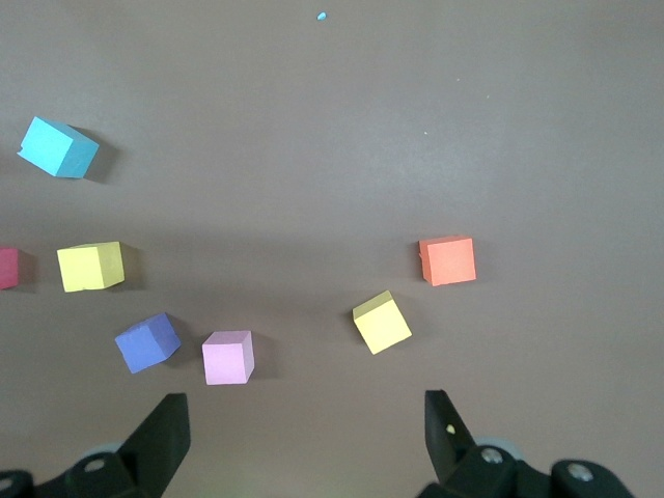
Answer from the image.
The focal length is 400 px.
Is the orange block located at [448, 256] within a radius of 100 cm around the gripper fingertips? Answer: Yep
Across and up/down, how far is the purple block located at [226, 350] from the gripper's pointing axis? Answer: Go 14 cm left and 13 cm down.
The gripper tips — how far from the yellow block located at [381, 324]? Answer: Looks like 41 cm.
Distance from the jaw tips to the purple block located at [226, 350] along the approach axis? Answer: Approximately 40 cm.
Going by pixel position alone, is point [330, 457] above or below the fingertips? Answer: Point [330, 457] appears below the fingertips in the image.
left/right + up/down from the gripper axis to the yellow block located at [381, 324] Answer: Move 8 cm right and 9 cm down.
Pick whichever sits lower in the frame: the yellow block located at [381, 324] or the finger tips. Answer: The finger tips are lower in the frame.
